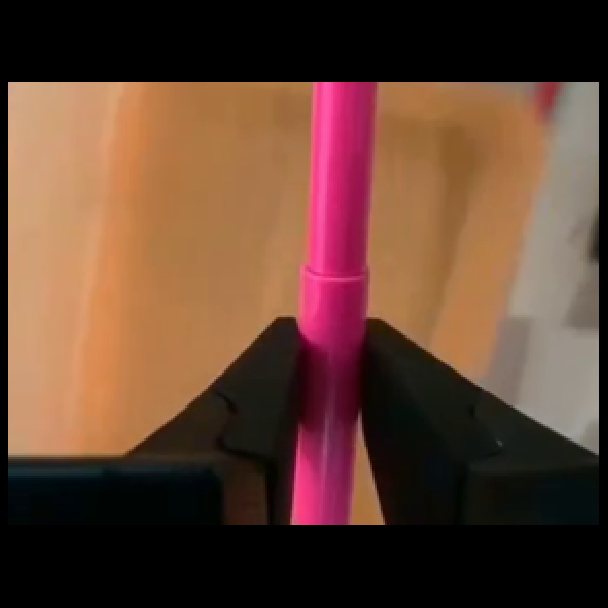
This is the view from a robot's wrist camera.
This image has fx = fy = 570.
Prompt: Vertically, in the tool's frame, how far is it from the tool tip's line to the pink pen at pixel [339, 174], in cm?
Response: 3.6 cm up

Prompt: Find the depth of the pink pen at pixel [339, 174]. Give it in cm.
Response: 8.7 cm

